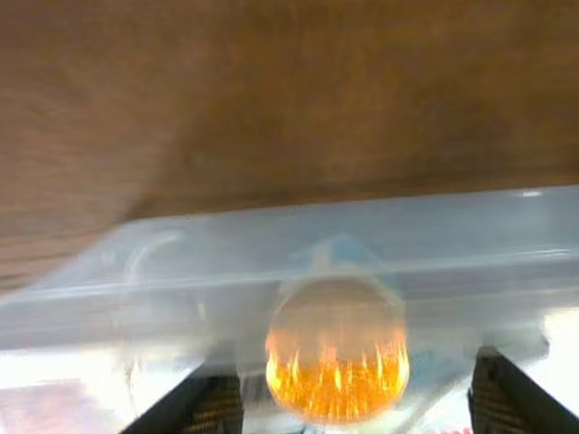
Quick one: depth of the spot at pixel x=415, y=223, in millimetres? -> 176 mm
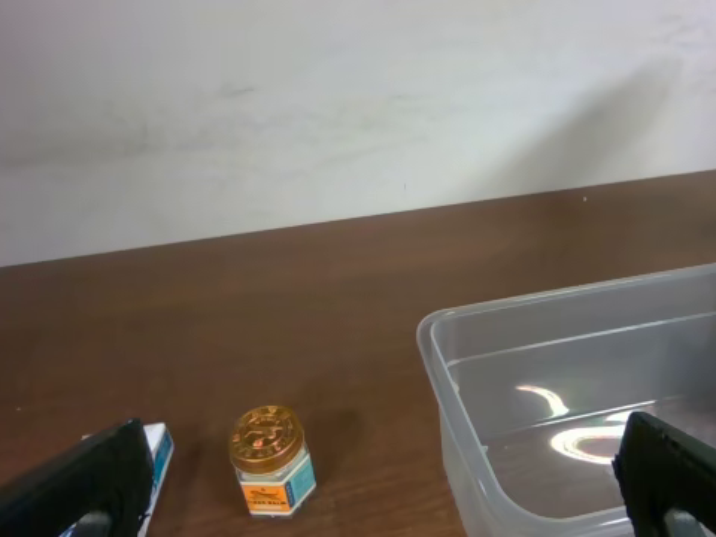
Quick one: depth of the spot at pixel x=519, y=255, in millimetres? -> 506 mm
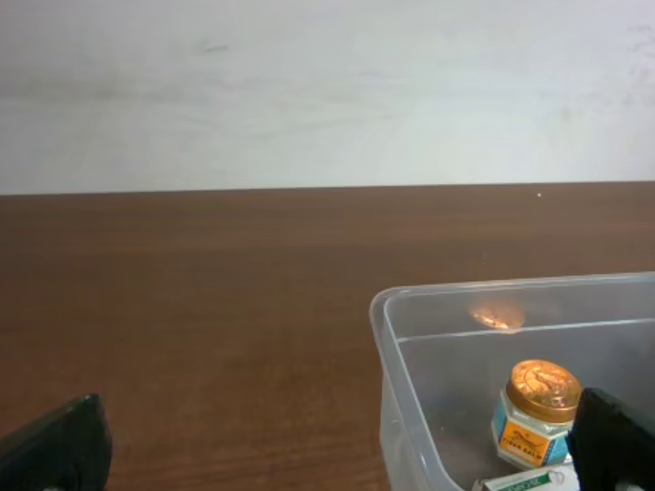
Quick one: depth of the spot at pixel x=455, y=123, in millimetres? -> 612 mm
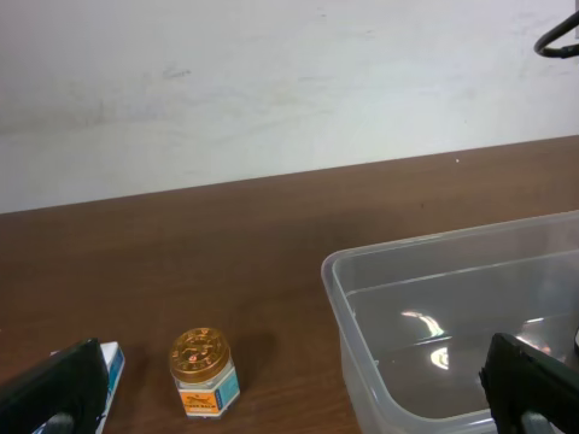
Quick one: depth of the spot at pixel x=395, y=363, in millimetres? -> 295 mm
